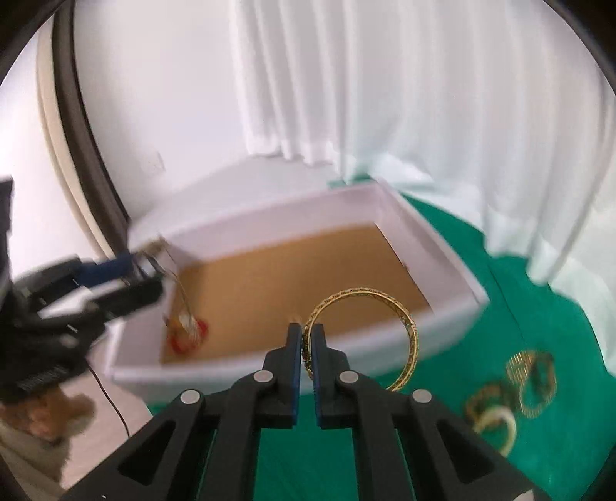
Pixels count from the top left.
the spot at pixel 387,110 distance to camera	46.9 centimetres
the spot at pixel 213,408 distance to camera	6.5 centimetres
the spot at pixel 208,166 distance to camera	94.3 centimetres
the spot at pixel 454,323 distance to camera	20.9 centimetres
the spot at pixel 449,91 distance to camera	31.3 centimetres
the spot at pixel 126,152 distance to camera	67.7 centimetres
